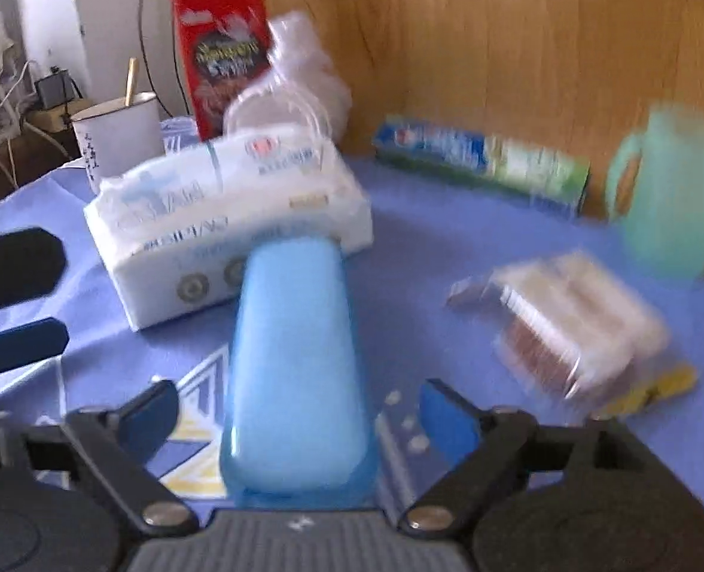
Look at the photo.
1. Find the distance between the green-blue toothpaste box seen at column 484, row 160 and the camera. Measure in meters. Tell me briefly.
Somewhere near 0.364 m.
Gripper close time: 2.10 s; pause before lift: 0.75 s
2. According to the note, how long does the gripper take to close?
2.10 s
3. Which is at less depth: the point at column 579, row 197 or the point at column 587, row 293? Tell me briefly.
The point at column 587, row 293, by the look of it.
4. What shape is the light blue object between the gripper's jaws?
It is a long, rounded rectangular block.
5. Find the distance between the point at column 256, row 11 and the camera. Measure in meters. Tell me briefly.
Somewhere near 0.370 m.
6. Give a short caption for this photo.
Gripper over a cluttered table with a blue cloth
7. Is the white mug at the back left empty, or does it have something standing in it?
Something is standing in it
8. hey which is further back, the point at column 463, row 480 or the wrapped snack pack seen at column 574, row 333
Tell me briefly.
It's the wrapped snack pack seen at column 574, row 333.
